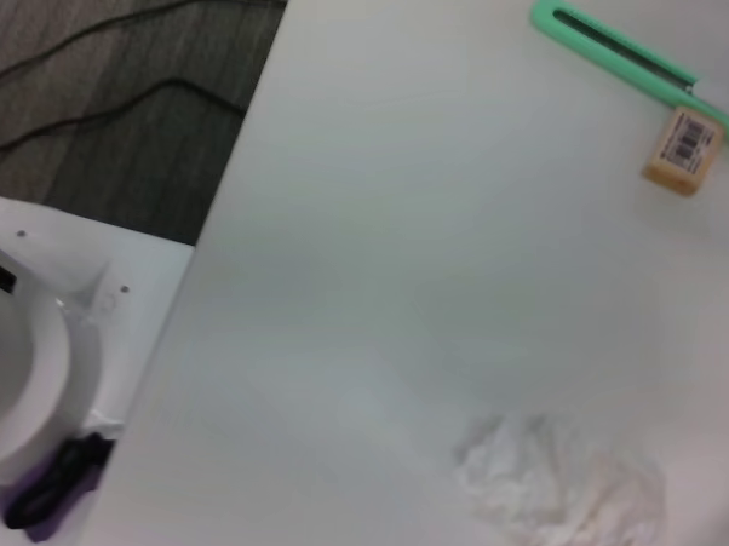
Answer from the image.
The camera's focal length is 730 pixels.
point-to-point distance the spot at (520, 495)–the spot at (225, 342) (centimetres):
12.7
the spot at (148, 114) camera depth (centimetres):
112.1
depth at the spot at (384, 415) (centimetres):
28.2
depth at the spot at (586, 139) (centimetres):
31.9
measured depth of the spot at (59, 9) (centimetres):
118.1
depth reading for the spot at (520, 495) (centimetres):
27.3
